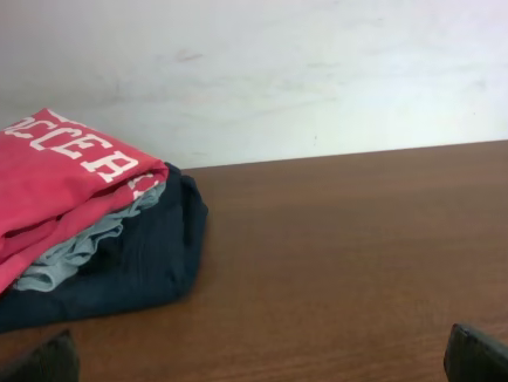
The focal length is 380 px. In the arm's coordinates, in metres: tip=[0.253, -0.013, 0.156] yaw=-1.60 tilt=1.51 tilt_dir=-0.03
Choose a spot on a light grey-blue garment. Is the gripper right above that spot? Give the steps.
Light grey-blue garment: at (64, 253)
Spot straight below the gripper: below the picture
Gap right in the picture: about -0.178 m
Gap up in the picture: about 0.199 m
Picture right, in the arm's axes = (cos(yaw), sin(yaw)) = (cos(-1.60), sin(-1.60)) = (-0.029, -1.000)
Picture up, in the arm's axes = (-sin(yaw), cos(yaw)) = (1.000, -0.029)
Move = gap right * picture right + gap up * picture up = -0.178 * (-0.029, -1.000) + 0.199 * (1.000, -0.029) = (0.204, 0.172) m
Target = tip + move = (0.253, -0.013) + (0.204, 0.172) = (0.457, 0.159) m
Length of the move = sqrt(0.204^2 + 0.172^2) = 0.267 m
Lined up (within 0.02 m)? 0.267 >= 0.02, so no
